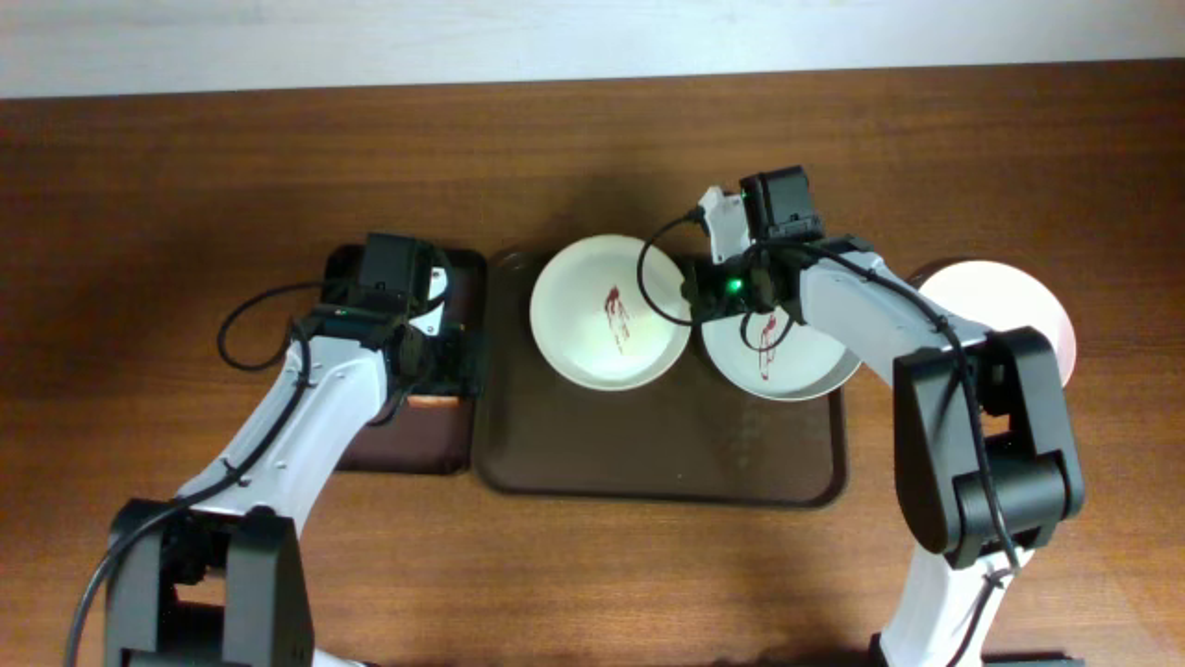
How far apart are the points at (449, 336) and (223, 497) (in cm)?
35.9
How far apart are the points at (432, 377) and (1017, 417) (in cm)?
49.8
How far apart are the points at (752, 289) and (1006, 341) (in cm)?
32.8
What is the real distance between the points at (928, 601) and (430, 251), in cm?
47.6
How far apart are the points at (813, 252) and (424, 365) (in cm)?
35.1
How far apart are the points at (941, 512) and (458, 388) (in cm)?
45.1
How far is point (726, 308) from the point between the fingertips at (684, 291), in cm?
10.3
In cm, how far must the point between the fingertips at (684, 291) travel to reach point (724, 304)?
10.3
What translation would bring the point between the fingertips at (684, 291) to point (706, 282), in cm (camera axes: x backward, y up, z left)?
10.5, 0.4, -1.1
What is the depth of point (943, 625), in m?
0.595
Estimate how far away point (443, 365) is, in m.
0.803
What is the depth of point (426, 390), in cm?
80.1
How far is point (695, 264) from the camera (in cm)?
85.2
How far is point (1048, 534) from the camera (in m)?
0.526
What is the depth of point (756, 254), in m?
0.823
